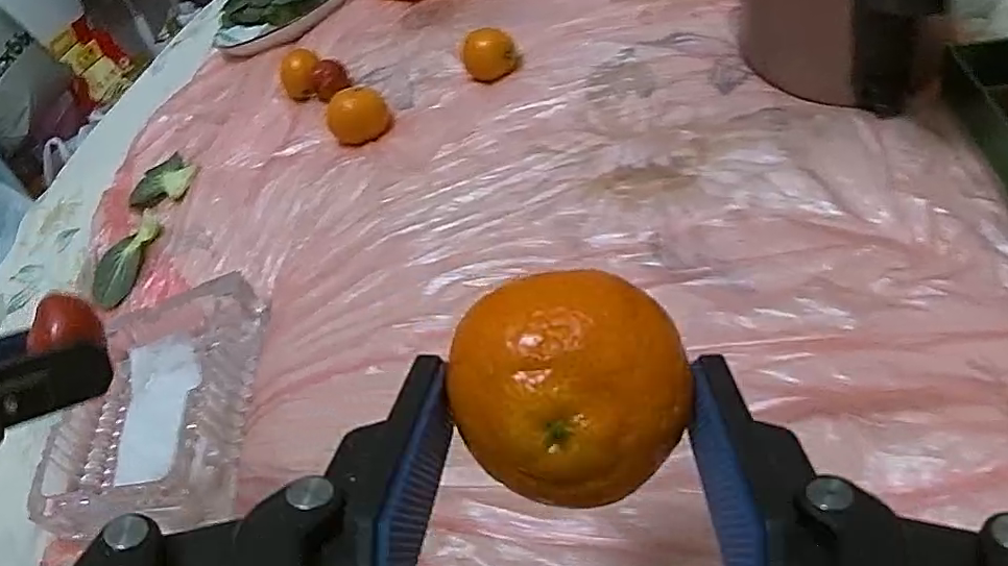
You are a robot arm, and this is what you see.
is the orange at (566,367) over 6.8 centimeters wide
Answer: no
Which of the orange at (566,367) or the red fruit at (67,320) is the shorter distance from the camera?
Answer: the orange
